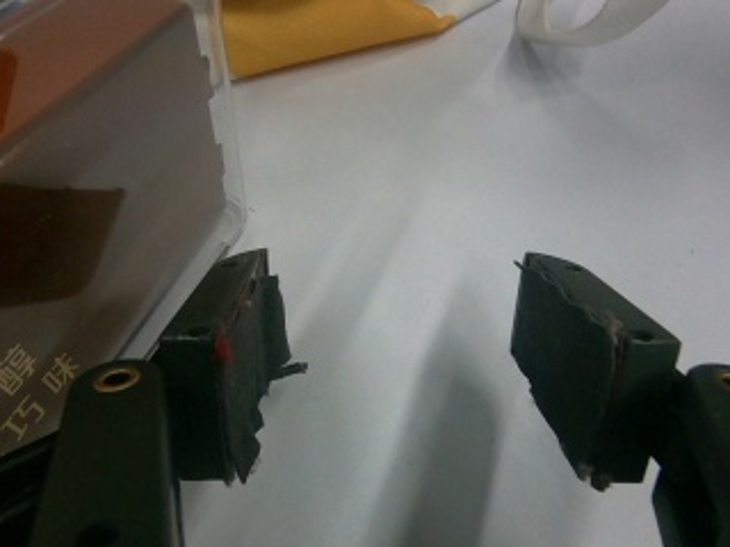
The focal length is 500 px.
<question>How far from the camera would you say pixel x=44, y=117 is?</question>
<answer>2.6 inches</answer>
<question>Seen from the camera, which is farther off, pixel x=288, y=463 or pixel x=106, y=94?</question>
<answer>Pixel x=288, y=463</answer>
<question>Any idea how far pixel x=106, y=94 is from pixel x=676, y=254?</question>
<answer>6.0 inches</answer>
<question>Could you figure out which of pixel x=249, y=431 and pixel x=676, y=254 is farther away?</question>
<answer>Pixel x=676, y=254</answer>
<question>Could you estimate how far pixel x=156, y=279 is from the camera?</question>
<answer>4.2 inches</answer>
